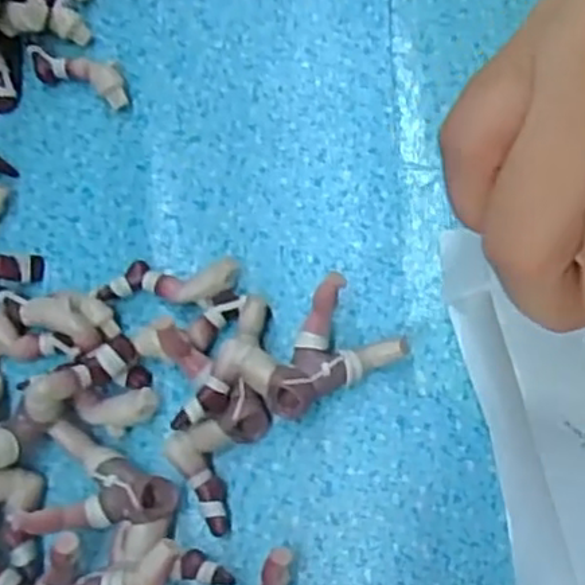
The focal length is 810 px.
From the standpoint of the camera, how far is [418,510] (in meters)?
0.200

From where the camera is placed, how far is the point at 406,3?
25.4 cm

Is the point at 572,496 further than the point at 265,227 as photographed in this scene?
No

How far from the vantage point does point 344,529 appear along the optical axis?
0.201 meters

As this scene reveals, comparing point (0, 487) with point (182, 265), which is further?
point (182, 265)

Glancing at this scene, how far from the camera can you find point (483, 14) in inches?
9.70

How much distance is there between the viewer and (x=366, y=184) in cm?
23.5

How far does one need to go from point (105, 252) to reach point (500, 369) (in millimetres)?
116

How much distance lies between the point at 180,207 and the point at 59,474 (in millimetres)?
81

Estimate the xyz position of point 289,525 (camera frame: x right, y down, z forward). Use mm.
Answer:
(0, 60, 204)

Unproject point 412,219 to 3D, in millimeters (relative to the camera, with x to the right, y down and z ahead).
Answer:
(34, -20, 228)

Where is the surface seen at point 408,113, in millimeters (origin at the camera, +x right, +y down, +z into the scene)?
(35, -52, 240)

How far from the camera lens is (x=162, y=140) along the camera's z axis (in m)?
0.252

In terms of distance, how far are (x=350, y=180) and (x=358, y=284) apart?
1.26 inches

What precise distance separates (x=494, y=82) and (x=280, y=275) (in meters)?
0.086

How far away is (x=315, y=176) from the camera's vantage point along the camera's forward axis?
239mm

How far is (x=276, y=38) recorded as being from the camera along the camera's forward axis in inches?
10.12

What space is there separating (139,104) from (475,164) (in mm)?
125

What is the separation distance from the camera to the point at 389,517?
20.1 centimetres

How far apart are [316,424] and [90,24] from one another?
145mm

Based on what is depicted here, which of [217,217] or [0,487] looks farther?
[217,217]
